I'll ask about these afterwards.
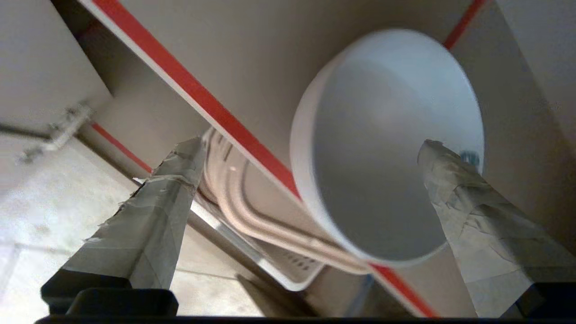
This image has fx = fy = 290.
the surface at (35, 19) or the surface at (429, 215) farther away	The surface at (35, 19)
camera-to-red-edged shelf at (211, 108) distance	166 millimeters
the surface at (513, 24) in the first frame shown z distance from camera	277 millimeters
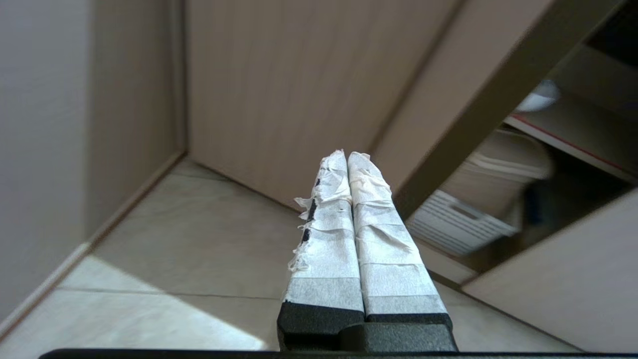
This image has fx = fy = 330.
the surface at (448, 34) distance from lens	460 millimeters
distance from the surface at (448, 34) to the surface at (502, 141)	384 millimeters
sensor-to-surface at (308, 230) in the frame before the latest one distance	302 millimeters
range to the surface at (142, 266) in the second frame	745 millimeters
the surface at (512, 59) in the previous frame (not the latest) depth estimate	284 millimeters
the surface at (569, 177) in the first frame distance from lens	335 millimeters
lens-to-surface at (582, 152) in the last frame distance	637 millimeters
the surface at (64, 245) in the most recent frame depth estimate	651 millimeters
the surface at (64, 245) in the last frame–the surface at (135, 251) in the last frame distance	141 millimeters
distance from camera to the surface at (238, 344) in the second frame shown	717 millimeters
